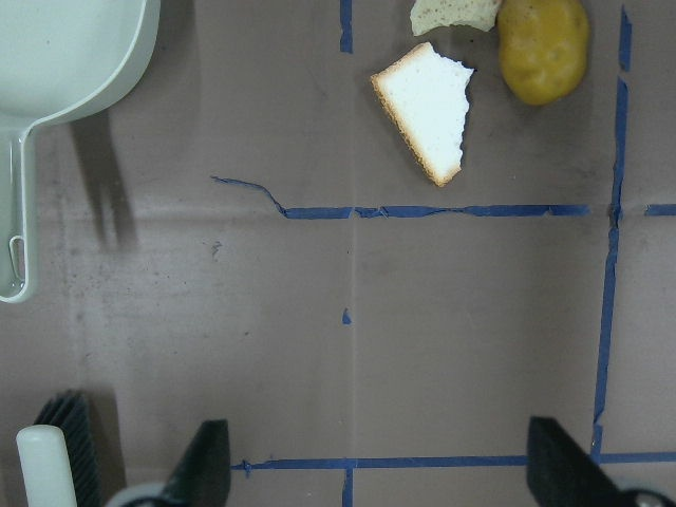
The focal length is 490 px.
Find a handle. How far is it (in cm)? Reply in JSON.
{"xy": [17, 152], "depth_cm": 35.9}
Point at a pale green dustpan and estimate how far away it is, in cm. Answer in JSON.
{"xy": [76, 55], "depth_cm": 40.9}
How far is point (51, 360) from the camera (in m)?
0.452
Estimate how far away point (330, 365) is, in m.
0.456
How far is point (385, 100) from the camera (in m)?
0.406
